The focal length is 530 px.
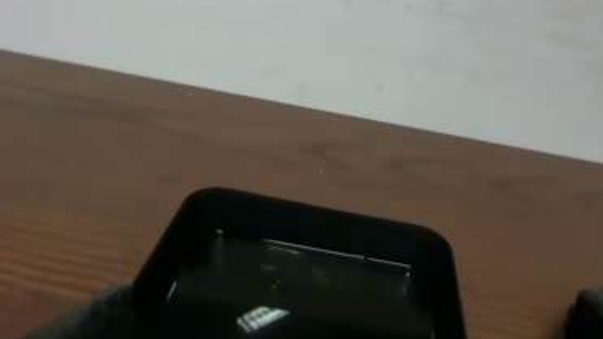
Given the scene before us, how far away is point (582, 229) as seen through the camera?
0.480 metres

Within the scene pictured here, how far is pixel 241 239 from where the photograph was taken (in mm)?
387

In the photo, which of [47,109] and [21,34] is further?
[21,34]

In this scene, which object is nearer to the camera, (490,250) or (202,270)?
(202,270)

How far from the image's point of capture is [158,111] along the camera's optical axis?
1.825ft

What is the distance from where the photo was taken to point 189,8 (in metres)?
0.565

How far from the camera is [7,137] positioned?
47.7 cm

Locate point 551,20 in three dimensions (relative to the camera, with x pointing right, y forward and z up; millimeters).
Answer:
(268, 531, 160)

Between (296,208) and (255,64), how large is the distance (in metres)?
0.267

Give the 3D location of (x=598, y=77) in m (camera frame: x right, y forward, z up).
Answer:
(0.336, 0.558, 0.104)

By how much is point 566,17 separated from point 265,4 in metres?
0.322

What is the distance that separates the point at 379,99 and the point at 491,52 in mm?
135

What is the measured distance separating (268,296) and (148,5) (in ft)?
1.192

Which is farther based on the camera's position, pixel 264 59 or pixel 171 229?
pixel 264 59

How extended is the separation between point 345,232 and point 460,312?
0.323 feet

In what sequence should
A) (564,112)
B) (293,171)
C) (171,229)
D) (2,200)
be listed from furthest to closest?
(564,112) > (293,171) > (2,200) > (171,229)

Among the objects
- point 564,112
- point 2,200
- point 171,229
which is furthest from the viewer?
point 564,112

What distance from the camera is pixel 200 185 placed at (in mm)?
456

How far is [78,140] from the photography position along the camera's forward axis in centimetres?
48.8

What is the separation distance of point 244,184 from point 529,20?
1.130ft

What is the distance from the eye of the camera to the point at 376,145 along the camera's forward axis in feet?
1.849

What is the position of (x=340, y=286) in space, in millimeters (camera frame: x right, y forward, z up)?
(28, 370, -80)

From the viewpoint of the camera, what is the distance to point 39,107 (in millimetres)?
527
